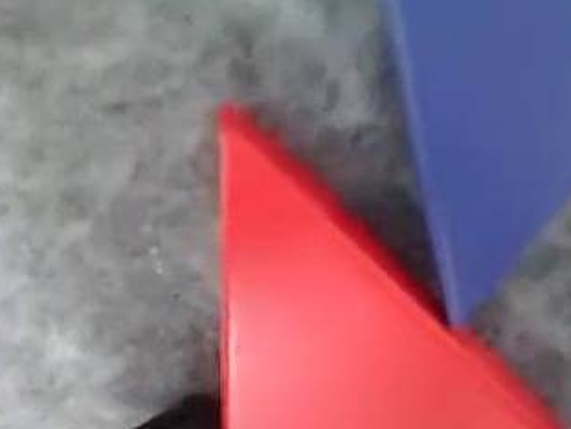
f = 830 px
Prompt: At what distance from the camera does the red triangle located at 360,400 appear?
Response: Roughly 10.3 cm.

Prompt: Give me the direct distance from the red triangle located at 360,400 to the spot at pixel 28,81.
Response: Roughly 5.4 cm.

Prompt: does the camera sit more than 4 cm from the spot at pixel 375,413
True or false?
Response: True.

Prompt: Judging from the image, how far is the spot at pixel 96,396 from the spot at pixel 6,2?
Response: Roughly 5.4 cm.

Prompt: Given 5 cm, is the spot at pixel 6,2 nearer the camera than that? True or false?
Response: False.

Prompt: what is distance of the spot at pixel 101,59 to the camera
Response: Roughly 8.8 cm.

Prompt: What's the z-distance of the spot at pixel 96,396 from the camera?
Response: Roughly 11.2 cm.

